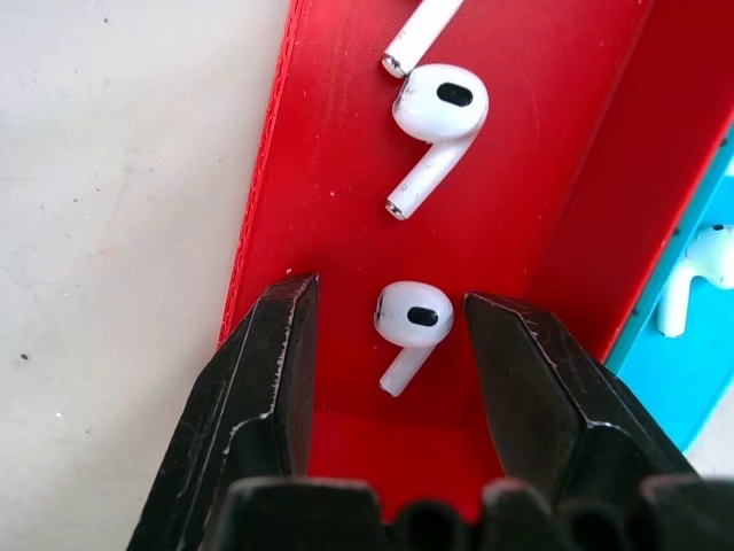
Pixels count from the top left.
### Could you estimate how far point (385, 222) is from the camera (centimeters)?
Somewhere near 9.9 cm.

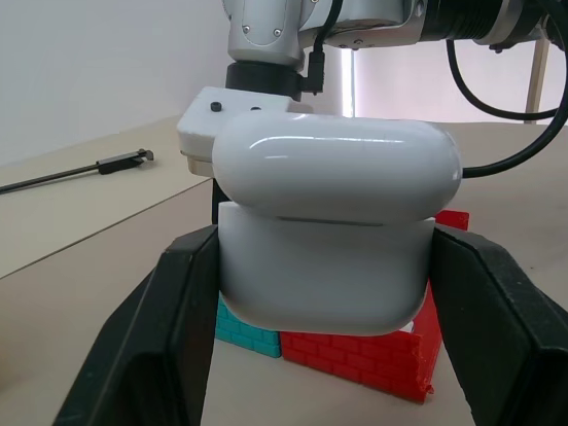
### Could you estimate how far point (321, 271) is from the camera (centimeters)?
Somewhere near 9.0 cm.

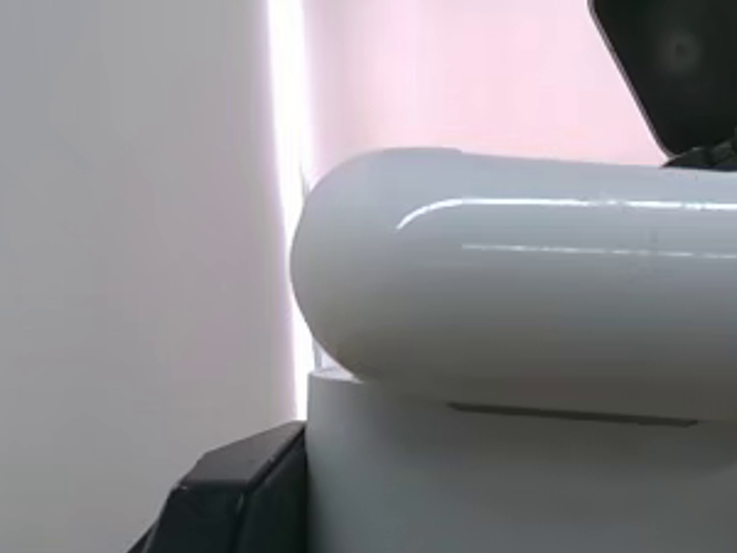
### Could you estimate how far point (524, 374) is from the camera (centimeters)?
Somewhere near 7.9 cm.

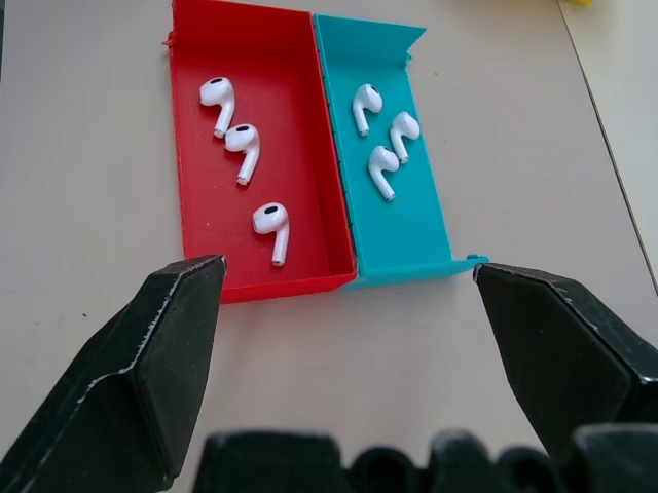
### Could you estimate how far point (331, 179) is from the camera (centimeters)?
Somewhere near 19.5 cm.

